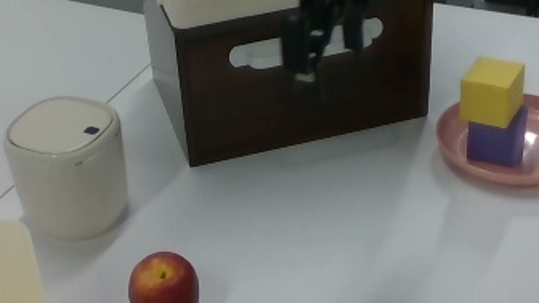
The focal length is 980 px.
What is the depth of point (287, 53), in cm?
93.9
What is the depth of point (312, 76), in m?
0.960
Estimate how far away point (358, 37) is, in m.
1.027
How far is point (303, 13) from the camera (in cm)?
92.3
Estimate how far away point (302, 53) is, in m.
0.922
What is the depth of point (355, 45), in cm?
103.6
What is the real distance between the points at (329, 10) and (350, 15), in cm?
8.2
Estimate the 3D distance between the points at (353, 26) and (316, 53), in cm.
9.5
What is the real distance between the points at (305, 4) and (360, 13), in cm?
9.7
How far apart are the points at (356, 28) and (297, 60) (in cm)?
11.2
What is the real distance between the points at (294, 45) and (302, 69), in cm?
2.5
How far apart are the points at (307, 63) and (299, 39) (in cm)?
2.9
